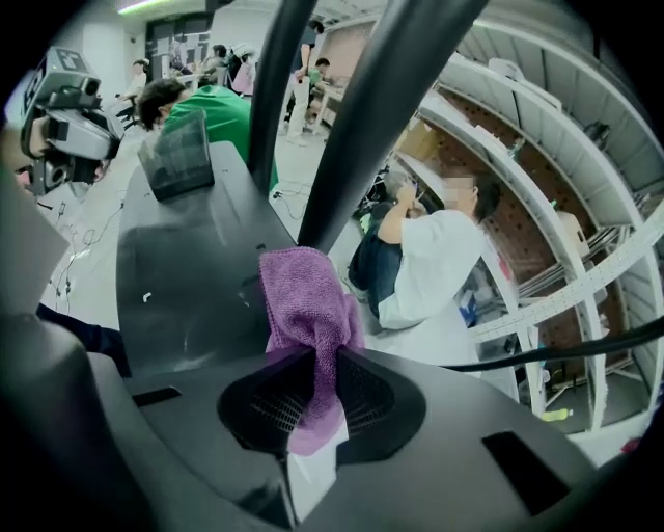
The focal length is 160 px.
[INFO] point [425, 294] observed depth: 56.7 centimetres
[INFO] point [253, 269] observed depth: 16.5 centimetres
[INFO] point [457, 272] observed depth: 51.1 centimetres
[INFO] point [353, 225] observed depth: 123.3 centimetres
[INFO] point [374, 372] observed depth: 6.6 centimetres
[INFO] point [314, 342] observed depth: 10.1 centimetres
